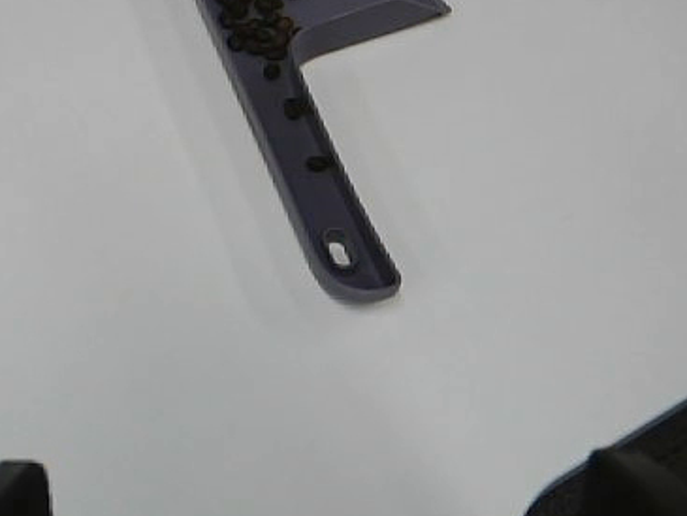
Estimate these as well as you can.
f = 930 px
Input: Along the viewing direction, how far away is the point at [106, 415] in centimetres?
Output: 35.2
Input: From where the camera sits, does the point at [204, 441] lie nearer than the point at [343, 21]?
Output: yes
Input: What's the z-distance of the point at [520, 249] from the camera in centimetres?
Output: 38.9
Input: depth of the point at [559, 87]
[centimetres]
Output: 42.9
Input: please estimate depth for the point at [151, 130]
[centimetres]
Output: 41.4
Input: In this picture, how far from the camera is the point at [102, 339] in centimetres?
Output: 36.6
